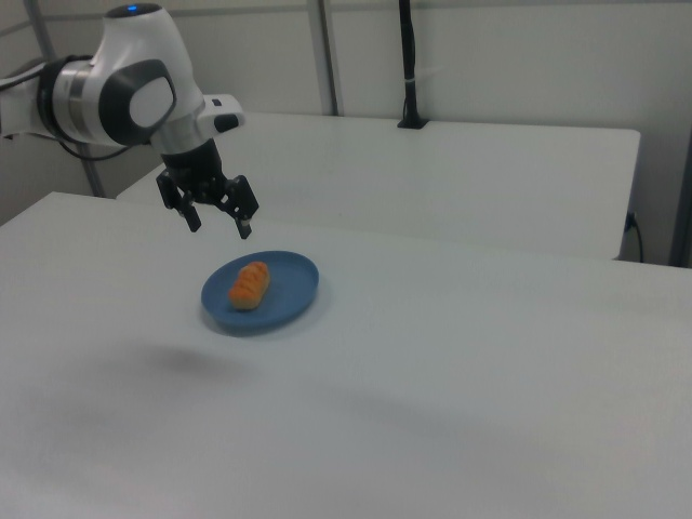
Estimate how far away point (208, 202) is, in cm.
96.0
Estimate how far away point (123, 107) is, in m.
0.736
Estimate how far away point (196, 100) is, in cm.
85.1
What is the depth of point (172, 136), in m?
0.852
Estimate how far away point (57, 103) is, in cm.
75.5
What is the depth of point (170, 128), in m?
0.843
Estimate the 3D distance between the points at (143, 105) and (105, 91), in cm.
4.4
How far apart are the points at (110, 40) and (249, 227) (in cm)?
33.0
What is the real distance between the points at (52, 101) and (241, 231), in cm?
31.9
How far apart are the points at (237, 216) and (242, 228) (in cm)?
2.8
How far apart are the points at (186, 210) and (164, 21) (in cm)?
30.2
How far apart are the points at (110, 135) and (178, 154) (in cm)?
15.4
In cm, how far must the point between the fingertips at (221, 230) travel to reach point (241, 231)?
5.2
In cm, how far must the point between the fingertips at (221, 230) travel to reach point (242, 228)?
5.3
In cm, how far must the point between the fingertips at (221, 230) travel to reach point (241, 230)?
5.3
